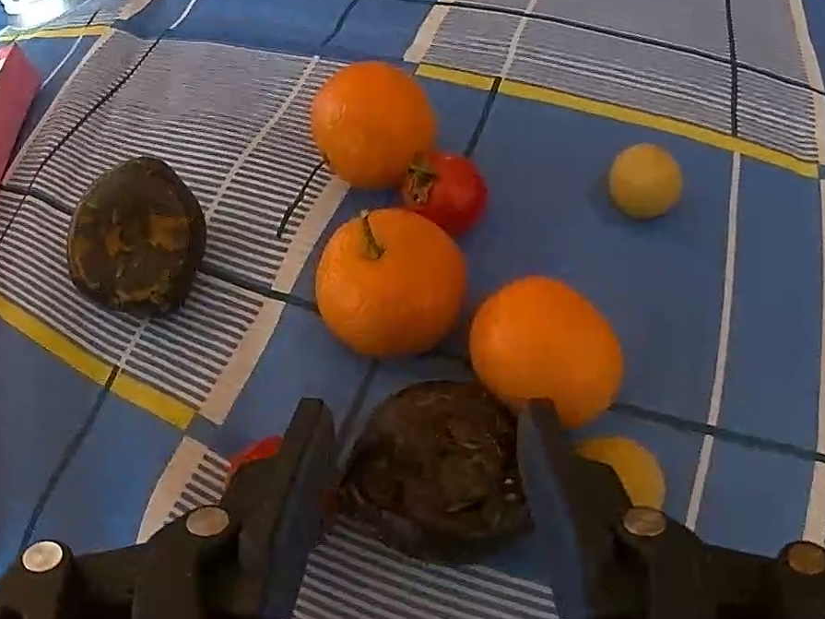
In a Ken Burns effect going from the dark fruit at (x=436, y=476) to the small round fruit at (x=645, y=181), does the view drift left or right?
right

If a scanner read this picture from top to bottom, which of the small round fruit at (x=645, y=181) or the dark fruit at (x=436, y=476) would get scanned last?
the dark fruit

Hooking the small round fruit at (x=645, y=181) and towing it leftward across the picture would take it which way, away from the centre or toward the centre?
toward the centre

